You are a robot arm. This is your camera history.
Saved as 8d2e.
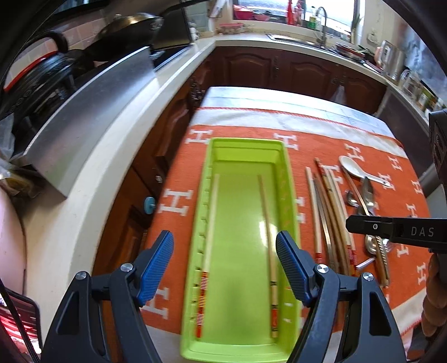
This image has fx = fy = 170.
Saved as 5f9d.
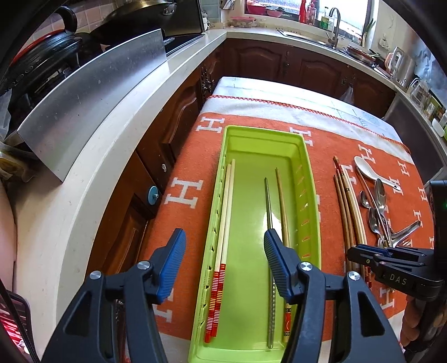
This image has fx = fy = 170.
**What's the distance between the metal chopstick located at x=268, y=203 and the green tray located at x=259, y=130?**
0.105 m.

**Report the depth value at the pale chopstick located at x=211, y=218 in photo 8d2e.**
0.237 m.

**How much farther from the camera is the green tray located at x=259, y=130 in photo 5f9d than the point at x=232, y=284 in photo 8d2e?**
0.046 m.

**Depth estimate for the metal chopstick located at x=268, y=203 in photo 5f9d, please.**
0.225 m.

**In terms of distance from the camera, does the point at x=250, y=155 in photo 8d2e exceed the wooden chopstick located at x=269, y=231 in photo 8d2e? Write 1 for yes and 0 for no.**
1

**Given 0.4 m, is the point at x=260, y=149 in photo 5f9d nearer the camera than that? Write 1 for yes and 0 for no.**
1

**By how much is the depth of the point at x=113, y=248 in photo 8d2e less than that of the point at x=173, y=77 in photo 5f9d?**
0.036 m.

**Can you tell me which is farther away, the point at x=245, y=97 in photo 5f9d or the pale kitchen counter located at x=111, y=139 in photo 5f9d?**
The point at x=245, y=97 in photo 5f9d.

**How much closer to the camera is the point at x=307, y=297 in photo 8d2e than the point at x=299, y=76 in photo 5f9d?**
0.668 m.

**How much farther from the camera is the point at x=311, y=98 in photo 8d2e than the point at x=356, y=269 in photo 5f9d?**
0.265 m.

